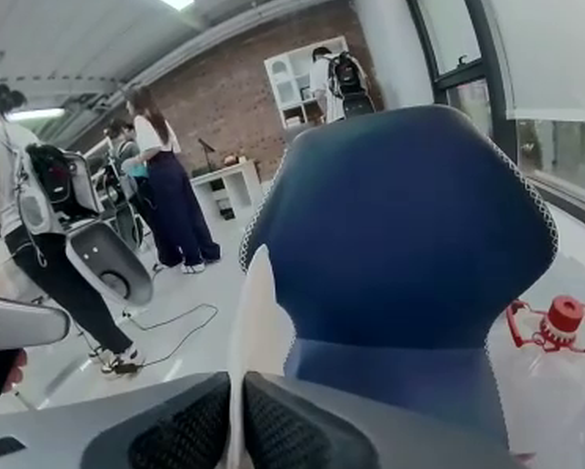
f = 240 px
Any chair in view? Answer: Yes.
